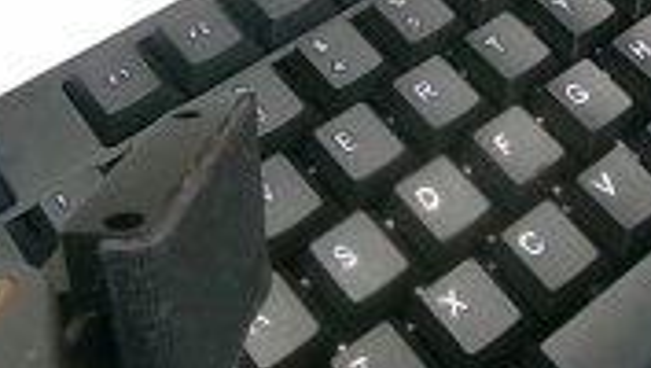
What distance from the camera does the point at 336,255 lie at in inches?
5.55

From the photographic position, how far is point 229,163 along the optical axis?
98mm

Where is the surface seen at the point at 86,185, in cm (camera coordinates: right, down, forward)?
(-4.3, 0.1, 15.2)

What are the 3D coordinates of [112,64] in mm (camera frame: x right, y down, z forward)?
(-41, -23, 166)

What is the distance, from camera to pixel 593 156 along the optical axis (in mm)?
152

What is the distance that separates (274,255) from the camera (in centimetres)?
14.4

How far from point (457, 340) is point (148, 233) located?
0.070m

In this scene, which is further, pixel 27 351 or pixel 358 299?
pixel 358 299

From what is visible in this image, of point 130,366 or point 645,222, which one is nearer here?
point 130,366

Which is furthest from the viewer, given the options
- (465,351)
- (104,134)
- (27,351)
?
(104,134)

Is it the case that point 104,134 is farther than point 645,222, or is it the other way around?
point 104,134

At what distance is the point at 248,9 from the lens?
0.567ft

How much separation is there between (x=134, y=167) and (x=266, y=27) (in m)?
0.085

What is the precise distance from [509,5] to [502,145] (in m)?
0.039

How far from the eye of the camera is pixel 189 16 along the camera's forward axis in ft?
0.560

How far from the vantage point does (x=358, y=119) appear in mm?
155

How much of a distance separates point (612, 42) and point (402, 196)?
57 mm

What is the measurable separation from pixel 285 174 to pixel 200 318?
0.214 feet

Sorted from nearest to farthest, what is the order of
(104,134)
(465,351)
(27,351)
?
(27,351), (465,351), (104,134)

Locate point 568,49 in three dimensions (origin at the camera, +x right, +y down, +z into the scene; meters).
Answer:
(0.051, -0.028, 0.163)

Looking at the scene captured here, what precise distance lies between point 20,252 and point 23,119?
31 millimetres

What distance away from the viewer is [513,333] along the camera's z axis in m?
0.133

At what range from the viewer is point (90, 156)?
15.9 centimetres
